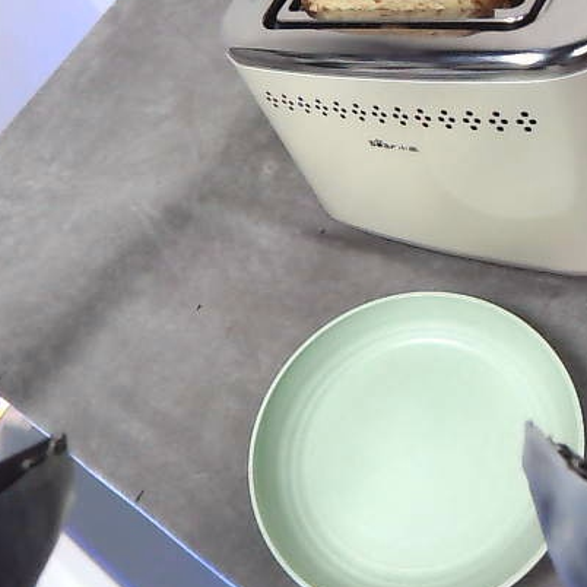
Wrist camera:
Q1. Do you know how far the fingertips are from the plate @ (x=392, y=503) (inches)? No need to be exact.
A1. 11 in.

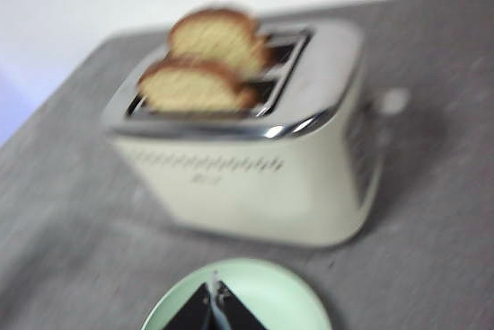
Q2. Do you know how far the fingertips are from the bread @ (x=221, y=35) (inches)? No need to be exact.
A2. 12 in.

